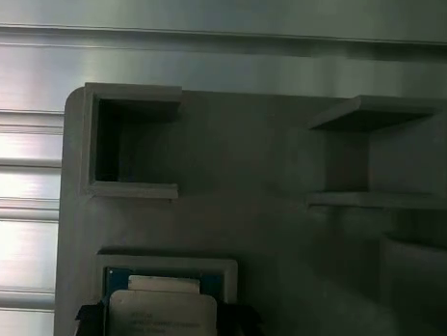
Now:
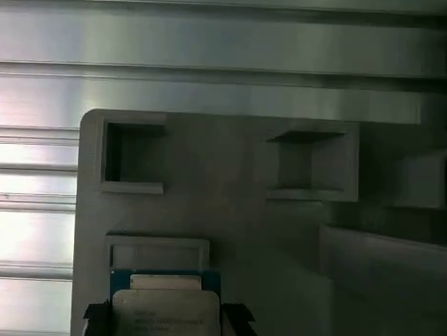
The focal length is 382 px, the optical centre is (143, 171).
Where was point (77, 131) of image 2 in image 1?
[62, 116]
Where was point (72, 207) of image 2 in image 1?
[56, 214]
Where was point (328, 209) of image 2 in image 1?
[391, 218]
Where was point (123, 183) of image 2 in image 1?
[122, 185]
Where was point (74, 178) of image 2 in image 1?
[58, 176]
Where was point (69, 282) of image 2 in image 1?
[51, 313]
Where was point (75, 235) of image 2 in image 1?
[59, 252]
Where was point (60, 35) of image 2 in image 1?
out of view
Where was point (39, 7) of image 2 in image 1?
out of view
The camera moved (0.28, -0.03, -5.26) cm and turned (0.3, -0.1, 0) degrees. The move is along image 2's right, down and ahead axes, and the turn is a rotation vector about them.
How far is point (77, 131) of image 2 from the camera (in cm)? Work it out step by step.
In image 1: (62, 116)
Lens distortion: small
With the camera's turn undone = (62, 116) rotated by (-0.3, 0.1, 0) degrees = (63, 118)
Shift in x = 63 − 77 = -14 px
Pixels from centre = 63 − 143 = -80 px
Depth = (focal length × move right − pixels from centre × move ahead) ÷ shift = (382 × 0.28 − (-80) × (-5.26)) ÷ (-14) = (106.96 − 420.8) ÷ (-14) = -313.84 ÷ (-14) = 22.4 cm
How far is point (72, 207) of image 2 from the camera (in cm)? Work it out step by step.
In image 1: (56, 214)
Lens distortion: small
With the camera's turn undone = (56, 214) rotated by (-0.3, 0.1, 0) degrees = (57, 216)
Shift in x = 57 − 72 = -15 px
Pixels from centre = 57 − 143 = -86 px
Depth = (focal length × move right − pixels from centre × move ahead) ÷ shift = (382 × 0.28 − (-86) × (-5.26)) ÷ (-15) = (106.96 − 452.36) ÷ (-15) = -345.4 ÷ (-15) = 23.0 cm
